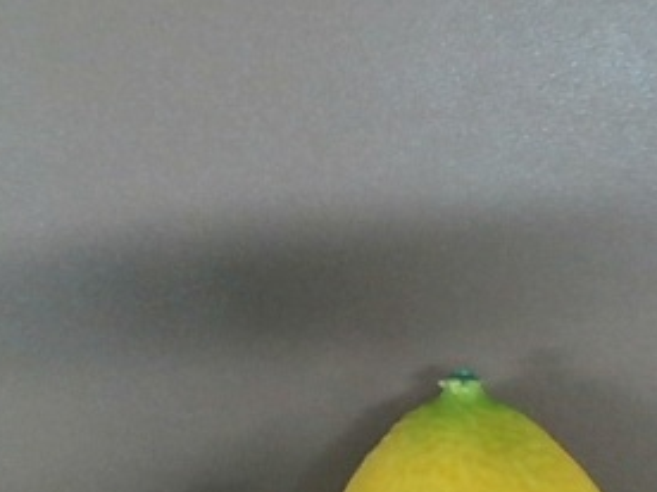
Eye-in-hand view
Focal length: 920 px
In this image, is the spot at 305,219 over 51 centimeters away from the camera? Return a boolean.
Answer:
false
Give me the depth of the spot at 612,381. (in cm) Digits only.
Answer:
20.3
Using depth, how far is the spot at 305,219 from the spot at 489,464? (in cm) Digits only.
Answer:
7.1
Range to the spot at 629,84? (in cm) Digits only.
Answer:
19.7
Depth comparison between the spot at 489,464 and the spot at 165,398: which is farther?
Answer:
spot at 165,398
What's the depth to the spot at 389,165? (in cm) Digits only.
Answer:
20.8
